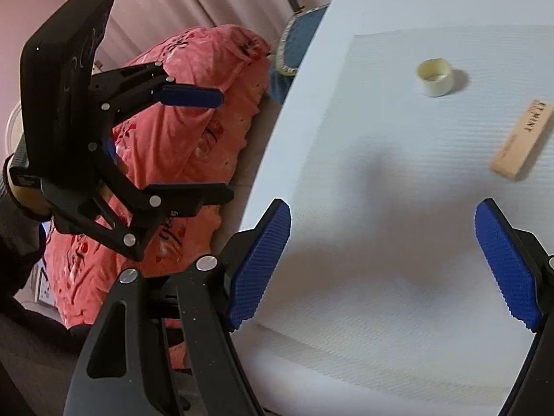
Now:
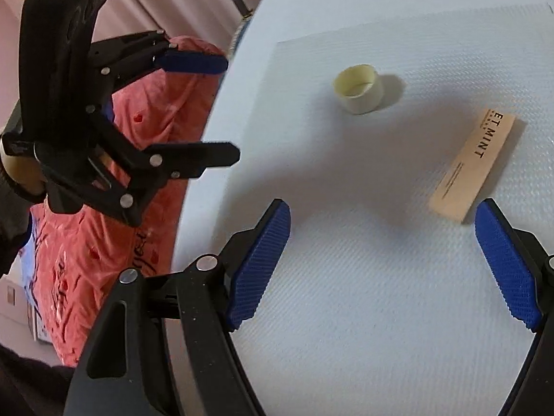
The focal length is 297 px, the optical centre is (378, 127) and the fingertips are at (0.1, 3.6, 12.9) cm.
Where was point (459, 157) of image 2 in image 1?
[513, 130]
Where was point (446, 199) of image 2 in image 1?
[503, 160]
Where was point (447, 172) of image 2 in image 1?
[504, 140]
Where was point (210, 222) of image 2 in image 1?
[293, 181]
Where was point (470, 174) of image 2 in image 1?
[521, 143]
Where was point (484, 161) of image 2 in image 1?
[531, 135]
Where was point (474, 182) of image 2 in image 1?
[524, 150]
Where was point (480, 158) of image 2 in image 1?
[528, 133]
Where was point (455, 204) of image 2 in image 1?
[510, 164]
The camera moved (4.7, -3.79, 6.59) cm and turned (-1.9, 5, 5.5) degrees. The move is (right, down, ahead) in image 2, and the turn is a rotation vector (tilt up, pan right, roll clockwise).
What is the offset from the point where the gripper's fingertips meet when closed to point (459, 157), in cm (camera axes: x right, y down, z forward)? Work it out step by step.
In image 1: (513, 130)
Lens distortion: small
With the camera's turn undone = (513, 130) rotated by (1.9, -5, -5.5) degrees = (482, 109)
Disparity in y = 109 - 157 = -48 px
Pixels from centre = 109 - 127 = -18 px
Depth = (focal length × move down - pixels from centre × move ahead) / disparity = (297 × (-3.79) - (-18) × 6.59) / (-48) = (-1125.63 - (-118.62)) / (-48) = -1007.01 / (-48) = 21.0 cm
Right of the camera ≈ 5.9 cm
Down from the camera ≈ 2.2 cm
From the fingertips = (right, down, depth) - fingertips = (5.9, 2.2, 21.0) - (0.1, 3.6, 12.9) = (5.8, -1.4, 8.1) cm
Would closing now pinch that exact spot? no
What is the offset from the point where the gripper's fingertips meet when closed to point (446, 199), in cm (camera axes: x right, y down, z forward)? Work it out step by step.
In image 1: (503, 160)
Lens distortion: small
With the camera's turn undone = (503, 160) rotated by (1.9, -5, -5.5) degrees = (475, 139)
Disparity in y = 139 - 199 = -60 px
Pixels from centre = 139 - 127 = 12 px
Depth = (focal length × move down - pixels from centre × move ahead) / disparity = (297 × (-3.79) - 12 × 6.59) / (-60) = (-1125.63 - 79.08) / (-60) = -1204.71 / (-60) = 20.1 cm
Right of the camera ≈ 4.8 cm
Down from the camera ≈ 5.0 cm
From the fingertips = (right, down, depth) - fingertips = (4.8, 5.0, 20.1) - (0.1, 3.6, 12.9) = (4.7, 1.4, 7.2) cm
Would closing now pinch that exact spot? no
